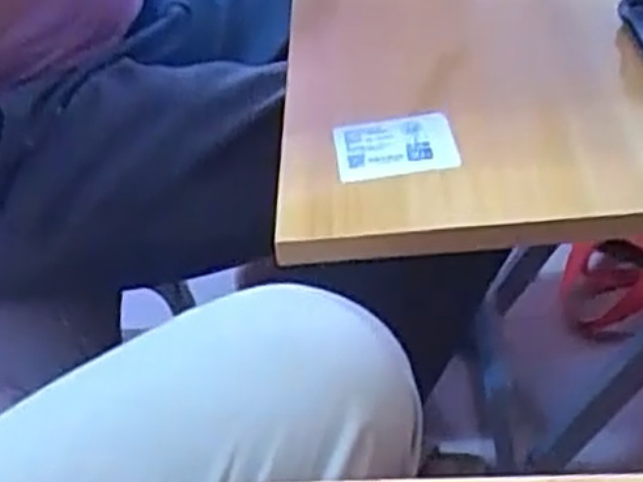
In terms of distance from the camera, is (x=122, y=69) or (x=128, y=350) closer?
(x=128, y=350)

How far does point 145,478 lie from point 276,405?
5.7 centimetres

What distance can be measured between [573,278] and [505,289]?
15.8cm

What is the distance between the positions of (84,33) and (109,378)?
35.5cm

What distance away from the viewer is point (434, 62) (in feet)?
2.516

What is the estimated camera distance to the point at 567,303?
3.624 feet

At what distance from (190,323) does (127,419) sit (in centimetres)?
5.2

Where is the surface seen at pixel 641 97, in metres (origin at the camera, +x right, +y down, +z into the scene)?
(0.189, -0.085, 0.569)

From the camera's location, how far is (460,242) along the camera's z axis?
17.34 inches

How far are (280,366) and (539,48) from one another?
422 mm

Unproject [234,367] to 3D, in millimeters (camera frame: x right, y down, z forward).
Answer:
(-35, 52, 391)

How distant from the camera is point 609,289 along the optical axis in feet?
3.606

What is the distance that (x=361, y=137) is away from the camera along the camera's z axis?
498 mm

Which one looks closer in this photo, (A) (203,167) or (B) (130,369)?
(B) (130,369)

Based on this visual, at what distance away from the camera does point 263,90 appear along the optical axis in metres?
0.651

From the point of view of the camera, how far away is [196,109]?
0.641m

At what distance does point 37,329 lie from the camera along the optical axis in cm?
73.7

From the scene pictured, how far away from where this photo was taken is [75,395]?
1.300 ft

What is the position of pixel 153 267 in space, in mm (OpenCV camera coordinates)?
(-117, 18, 666)

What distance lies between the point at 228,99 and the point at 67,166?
117mm
